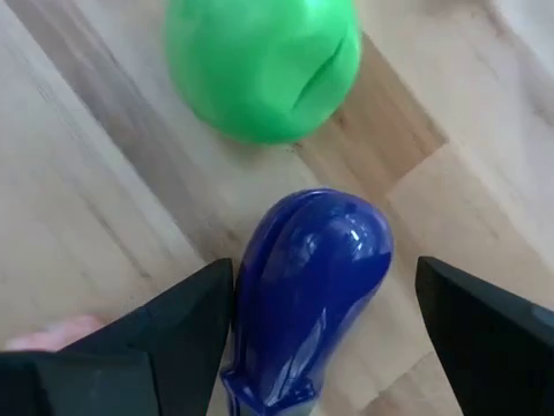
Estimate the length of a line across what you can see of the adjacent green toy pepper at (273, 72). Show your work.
Physical size ≈ 4.6 cm
Edges: (170, 72), (357, 72)
Size in pixels = 357 - 170 = 187 px
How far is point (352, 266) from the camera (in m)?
0.090
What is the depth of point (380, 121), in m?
0.124
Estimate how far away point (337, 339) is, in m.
0.096
